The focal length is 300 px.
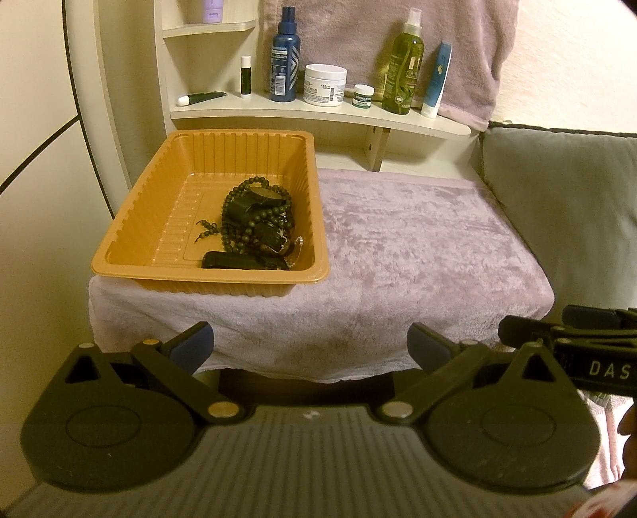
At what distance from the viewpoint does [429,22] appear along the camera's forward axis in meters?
0.336

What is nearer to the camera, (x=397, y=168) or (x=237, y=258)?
(x=237, y=258)

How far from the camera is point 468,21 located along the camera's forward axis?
1.037ft

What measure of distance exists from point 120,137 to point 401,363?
63.6 centimetres

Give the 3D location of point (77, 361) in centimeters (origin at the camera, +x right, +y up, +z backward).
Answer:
(-7.0, -3.3, -6.4)

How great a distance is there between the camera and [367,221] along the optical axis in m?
0.374

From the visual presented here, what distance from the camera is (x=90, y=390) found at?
0.175 feet

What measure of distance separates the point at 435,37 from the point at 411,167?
0.794 ft

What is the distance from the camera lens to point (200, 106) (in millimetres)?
384

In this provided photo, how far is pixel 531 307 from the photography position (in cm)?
31.0

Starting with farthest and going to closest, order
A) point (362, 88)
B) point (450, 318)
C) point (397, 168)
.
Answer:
point (397, 168)
point (362, 88)
point (450, 318)

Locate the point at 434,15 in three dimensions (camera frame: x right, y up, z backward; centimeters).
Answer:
(19.5, 37.1, -32.6)

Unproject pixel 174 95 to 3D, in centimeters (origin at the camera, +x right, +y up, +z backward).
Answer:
(-20.6, 23.7, -37.1)

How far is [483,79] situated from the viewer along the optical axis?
0.390 m

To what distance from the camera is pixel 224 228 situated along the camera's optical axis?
325 millimetres

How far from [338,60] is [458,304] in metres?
0.390

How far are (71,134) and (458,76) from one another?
2.247 feet

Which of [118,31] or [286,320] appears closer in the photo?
[286,320]

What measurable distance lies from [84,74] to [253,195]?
408 mm

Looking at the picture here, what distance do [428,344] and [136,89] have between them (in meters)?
0.582

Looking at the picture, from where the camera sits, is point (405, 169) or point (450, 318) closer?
point (450, 318)

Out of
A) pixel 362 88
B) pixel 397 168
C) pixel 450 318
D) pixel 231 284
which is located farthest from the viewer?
pixel 397 168

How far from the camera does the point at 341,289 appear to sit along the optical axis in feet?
0.977
